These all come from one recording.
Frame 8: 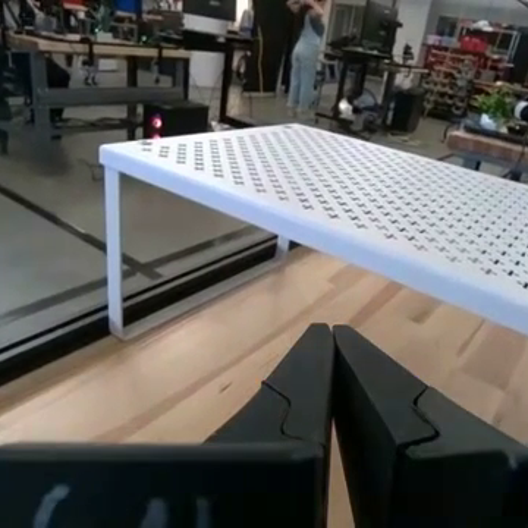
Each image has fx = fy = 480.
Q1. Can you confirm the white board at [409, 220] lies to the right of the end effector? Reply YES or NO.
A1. YES

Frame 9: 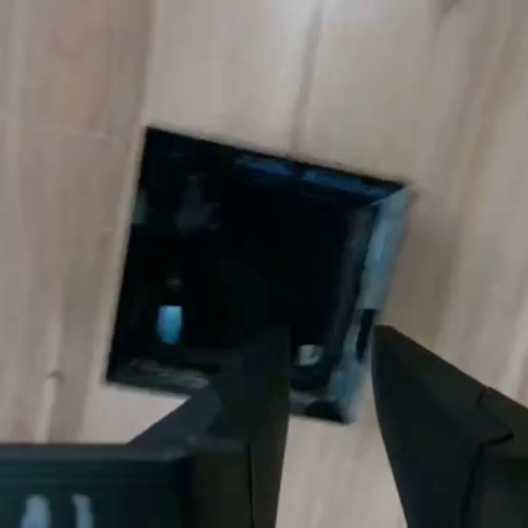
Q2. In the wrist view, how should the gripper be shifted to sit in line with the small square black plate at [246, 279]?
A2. left 22 millimeters / up 10 millimeters

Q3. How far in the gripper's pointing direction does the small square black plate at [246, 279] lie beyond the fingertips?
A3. 20 millimeters

